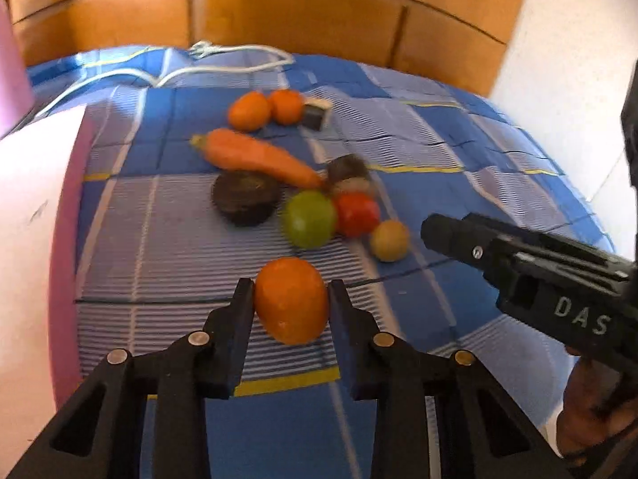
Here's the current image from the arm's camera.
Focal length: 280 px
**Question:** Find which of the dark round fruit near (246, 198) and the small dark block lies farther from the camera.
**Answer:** The small dark block

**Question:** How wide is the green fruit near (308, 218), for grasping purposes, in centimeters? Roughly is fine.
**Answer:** Roughly 3 centimetres

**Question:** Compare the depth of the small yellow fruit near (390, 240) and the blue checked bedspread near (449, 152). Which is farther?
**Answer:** The blue checked bedspread

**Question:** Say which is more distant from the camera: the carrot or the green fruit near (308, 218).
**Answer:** The carrot

